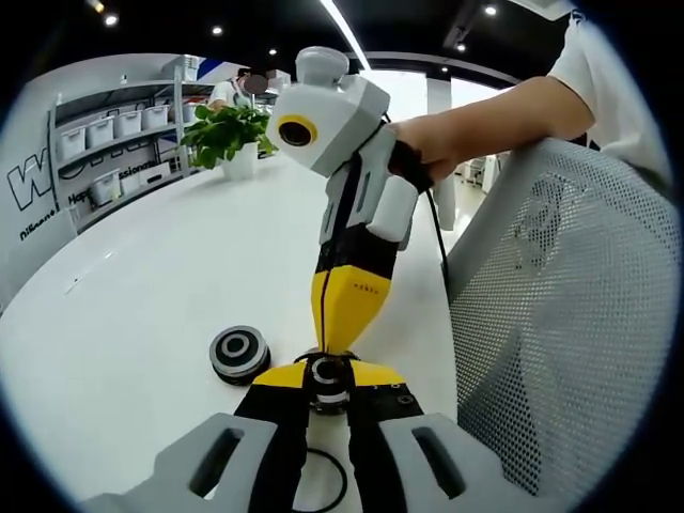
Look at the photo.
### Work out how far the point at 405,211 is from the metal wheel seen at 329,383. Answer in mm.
Best guess: 102 mm.

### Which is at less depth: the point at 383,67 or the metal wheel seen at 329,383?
The metal wheel seen at 329,383, I think.

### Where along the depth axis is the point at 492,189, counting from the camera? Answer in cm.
Approximately 20.1 cm.

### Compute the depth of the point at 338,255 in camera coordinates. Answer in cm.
Estimated at 11.7 cm.

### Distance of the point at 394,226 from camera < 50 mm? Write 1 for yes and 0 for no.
0

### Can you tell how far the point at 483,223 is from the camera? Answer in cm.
I'd estimate 20.8 cm.

